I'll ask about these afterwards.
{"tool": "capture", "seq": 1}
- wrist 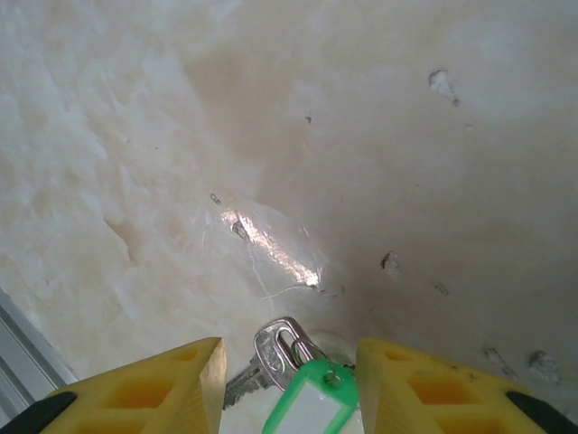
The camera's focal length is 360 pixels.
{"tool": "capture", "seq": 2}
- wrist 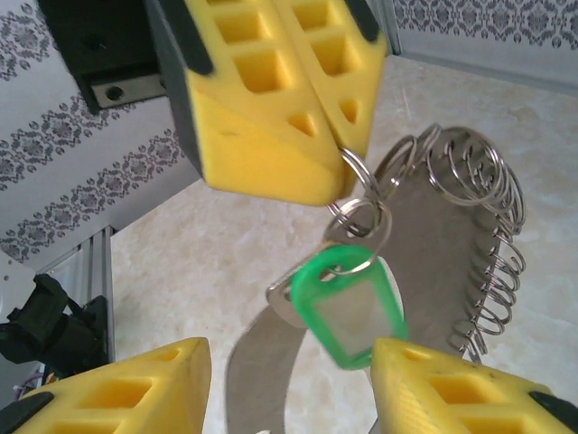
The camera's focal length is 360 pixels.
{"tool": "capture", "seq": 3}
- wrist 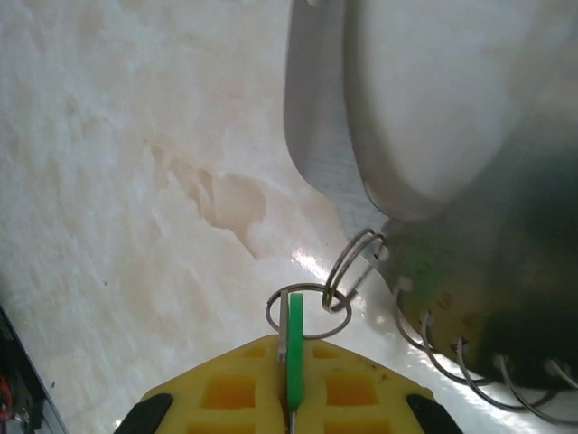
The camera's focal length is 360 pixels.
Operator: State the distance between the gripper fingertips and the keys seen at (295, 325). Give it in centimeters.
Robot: ~3.2 centimeters.
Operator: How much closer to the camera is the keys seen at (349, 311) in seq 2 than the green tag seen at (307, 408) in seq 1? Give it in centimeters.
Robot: 3.7 centimeters.
